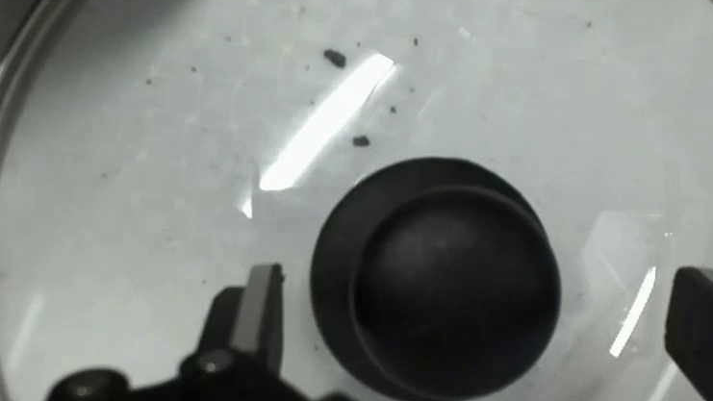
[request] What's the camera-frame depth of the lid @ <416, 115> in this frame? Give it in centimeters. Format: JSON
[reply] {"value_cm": 21.3}
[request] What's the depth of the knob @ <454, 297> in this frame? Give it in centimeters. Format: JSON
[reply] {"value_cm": 16.2}
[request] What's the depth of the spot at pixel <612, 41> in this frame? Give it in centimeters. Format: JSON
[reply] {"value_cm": 21.6}
